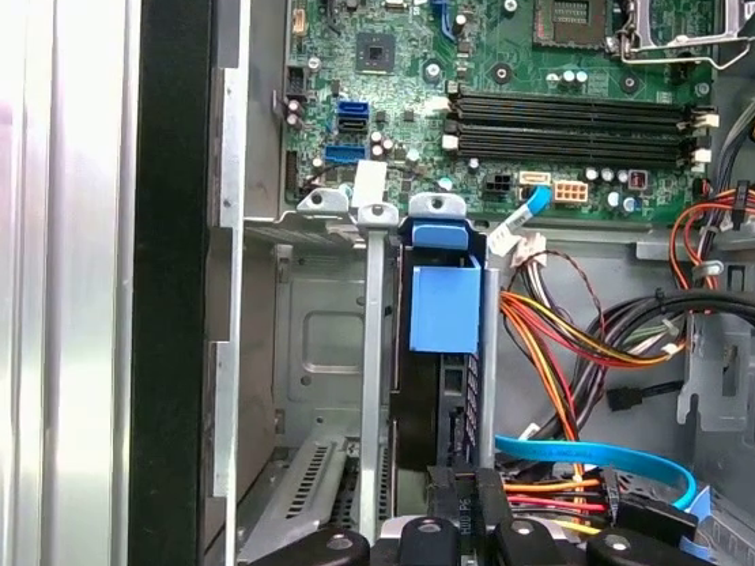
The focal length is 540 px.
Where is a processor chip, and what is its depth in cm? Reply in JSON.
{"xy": [569, 3], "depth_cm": 30.4}
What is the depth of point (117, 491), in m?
0.314
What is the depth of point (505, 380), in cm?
32.0
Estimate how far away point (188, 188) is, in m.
0.143
